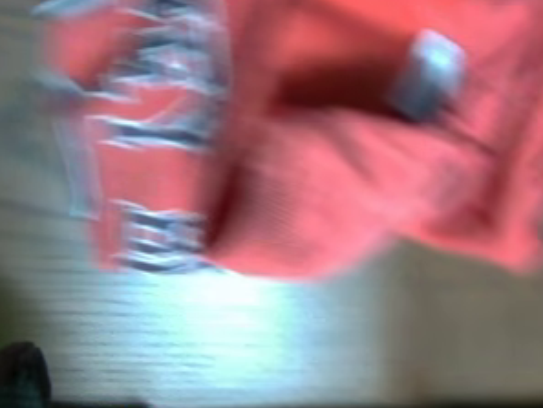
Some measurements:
<question>What's the 3D distance pixel 48,37 to pixel 439,275 (metres)? A rough figure will do. Leave out the unit.</question>
<answer>0.22</answer>
<question>Estimate depth: pixel 48,37. Use metres. A rough figure will do. Leave out the unit.</question>
<answer>0.25</answer>
<question>If I'm looking through this camera, how far away is pixel 476,229 (metres)? A rough figure will do. Leave out the unit.</question>
<answer>0.24</answer>
<question>How far into the scene is pixel 514,377, counting from the camera (metres)? A rough figure will do. Leave out the unit.</question>
<answer>0.35</answer>
<question>is pixel 439,275 behind pixel 434,160 depth-wise</question>
<answer>Yep</answer>
<question>Tell me the distance from the viewpoint to pixel 200,306. Use metres. A rough figure will do. Leave out the unit.</question>
<answer>0.31</answer>
